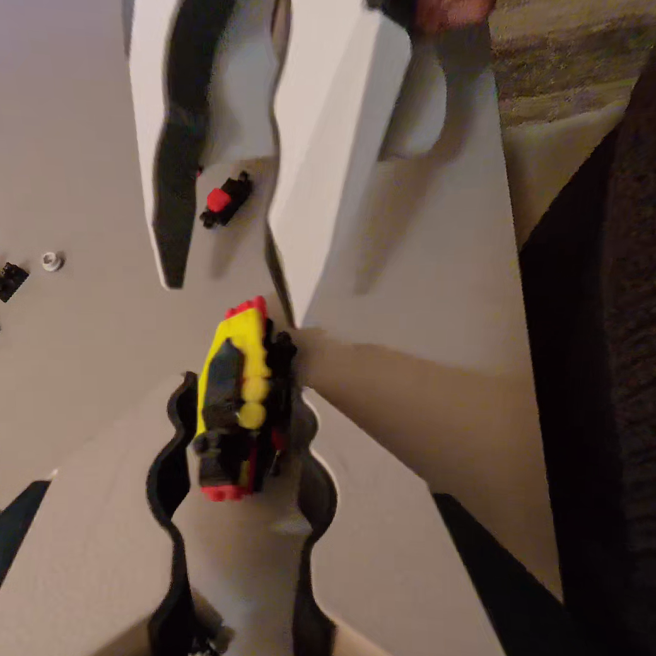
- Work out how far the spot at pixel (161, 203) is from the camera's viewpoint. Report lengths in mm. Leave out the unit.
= 158
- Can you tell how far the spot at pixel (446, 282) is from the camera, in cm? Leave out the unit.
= 18.9
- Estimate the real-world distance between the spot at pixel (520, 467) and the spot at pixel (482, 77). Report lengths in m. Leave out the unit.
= 0.154
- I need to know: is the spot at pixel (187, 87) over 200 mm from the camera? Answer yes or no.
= No.
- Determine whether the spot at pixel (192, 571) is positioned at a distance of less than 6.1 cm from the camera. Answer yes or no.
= No.
